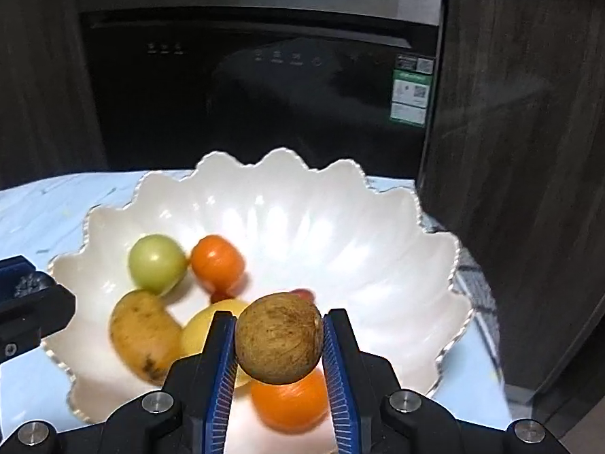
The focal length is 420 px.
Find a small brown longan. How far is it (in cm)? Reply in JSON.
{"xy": [278, 331], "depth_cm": 10.5}
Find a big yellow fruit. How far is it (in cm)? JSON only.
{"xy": [191, 328], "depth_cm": 23.8}
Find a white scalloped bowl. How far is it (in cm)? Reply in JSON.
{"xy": [304, 227], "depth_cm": 36.5}
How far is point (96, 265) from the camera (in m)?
0.299
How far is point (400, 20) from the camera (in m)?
0.414
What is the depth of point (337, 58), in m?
0.474
